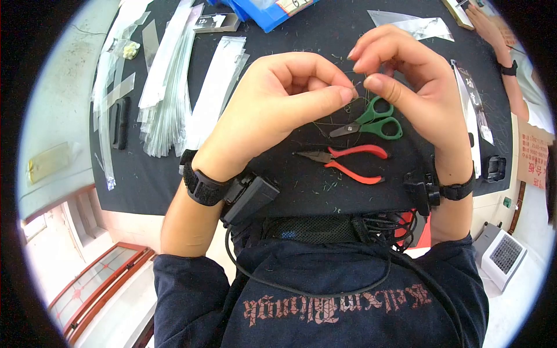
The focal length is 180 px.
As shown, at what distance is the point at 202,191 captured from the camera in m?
0.156

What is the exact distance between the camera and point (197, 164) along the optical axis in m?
0.146

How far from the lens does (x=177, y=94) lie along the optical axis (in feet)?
0.652

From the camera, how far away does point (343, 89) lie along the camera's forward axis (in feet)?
0.382

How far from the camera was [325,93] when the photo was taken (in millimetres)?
108

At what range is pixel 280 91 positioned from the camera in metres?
0.122

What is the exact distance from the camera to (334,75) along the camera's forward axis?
0.387 feet

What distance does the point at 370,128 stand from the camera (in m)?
0.200

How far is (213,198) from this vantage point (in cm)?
16.9
